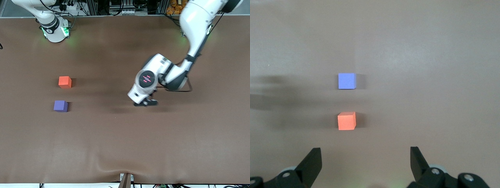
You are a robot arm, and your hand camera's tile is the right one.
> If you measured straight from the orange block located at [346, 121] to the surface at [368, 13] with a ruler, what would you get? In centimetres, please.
It's about 44.1 centimetres.
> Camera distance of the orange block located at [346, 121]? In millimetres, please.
Maybe 607 millimetres.
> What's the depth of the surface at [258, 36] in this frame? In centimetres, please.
62.7 centimetres.
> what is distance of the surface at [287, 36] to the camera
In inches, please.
Roughly 24.6 inches from the viewpoint.
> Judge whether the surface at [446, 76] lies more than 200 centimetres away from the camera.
no
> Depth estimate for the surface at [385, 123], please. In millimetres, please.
Looks like 664 millimetres.
